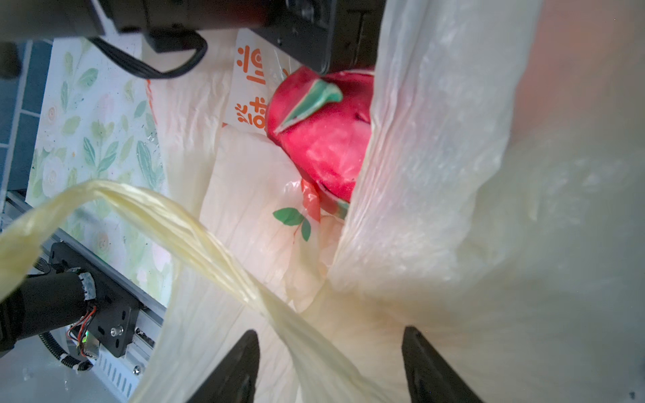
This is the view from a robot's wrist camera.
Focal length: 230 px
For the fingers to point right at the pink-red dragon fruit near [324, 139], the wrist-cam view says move up.
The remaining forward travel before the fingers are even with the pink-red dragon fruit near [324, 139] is 1.9 in.
